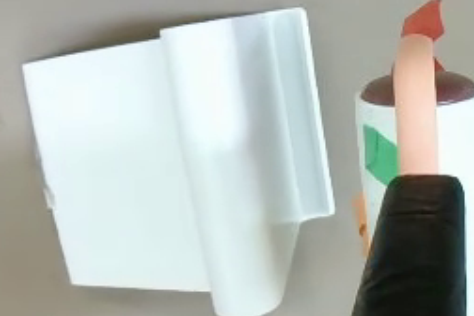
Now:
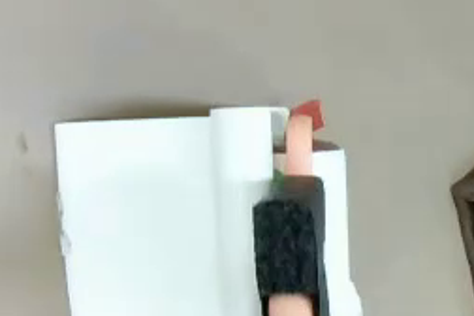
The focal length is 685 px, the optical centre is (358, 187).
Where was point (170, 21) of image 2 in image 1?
out of view
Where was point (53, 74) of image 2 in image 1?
[15, 9]
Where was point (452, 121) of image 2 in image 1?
out of view
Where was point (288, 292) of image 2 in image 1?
moved
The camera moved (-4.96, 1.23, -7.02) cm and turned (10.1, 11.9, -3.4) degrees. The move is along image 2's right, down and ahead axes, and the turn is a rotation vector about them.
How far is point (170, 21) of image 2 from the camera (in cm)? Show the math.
Same point in image 1: out of view, so can't triangulate
Depth ≈ 35.4 cm
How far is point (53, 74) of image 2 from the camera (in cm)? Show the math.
Same point in image 1: (15, 9)
Lens distortion: too large to triangulate
Depth ≈ 31.0 cm
